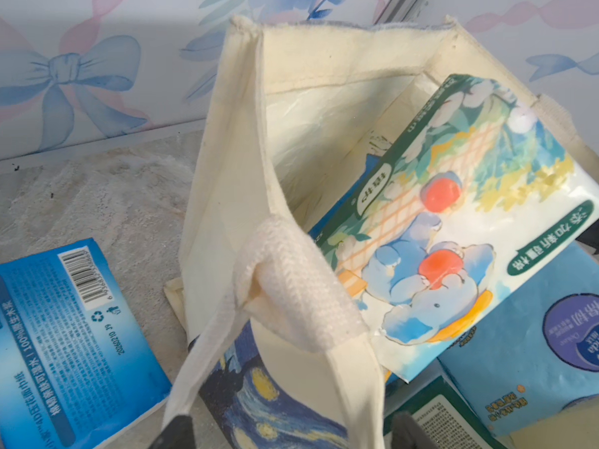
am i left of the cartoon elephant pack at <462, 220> Yes
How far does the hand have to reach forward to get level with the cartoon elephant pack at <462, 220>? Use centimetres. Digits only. 7.4
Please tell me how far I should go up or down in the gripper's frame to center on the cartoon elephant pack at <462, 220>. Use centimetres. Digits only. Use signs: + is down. -2.6
